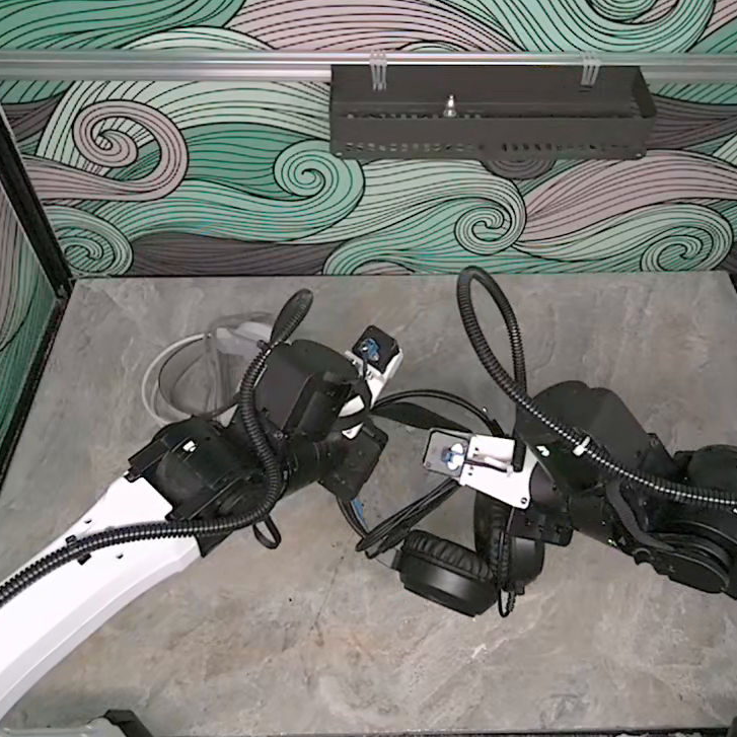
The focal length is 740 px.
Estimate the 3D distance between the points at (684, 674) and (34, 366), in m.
1.028
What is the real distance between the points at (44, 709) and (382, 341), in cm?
57.8
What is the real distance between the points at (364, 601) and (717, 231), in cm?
84.7
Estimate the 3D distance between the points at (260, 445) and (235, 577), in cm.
46.1
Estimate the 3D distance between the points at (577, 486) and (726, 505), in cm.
9.1
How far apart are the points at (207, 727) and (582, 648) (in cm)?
43.2
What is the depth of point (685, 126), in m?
1.083
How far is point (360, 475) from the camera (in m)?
0.647
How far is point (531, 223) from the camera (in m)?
1.218
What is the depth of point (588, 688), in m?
0.826
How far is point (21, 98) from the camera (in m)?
1.036
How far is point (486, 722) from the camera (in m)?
0.804
